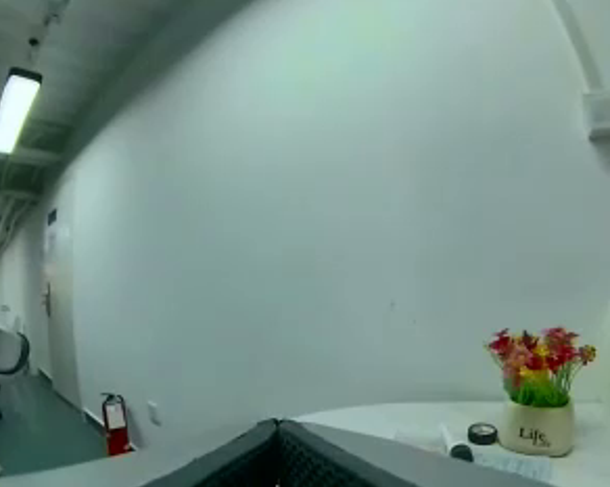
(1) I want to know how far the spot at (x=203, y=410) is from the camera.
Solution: 1.124 meters
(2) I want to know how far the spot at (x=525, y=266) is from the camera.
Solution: 0.582 meters
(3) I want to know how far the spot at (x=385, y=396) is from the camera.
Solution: 0.722 meters
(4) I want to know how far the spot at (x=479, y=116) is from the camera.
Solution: 0.656 meters
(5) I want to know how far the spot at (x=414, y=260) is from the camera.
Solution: 0.720 meters
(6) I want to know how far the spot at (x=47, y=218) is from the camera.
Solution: 2.961 meters
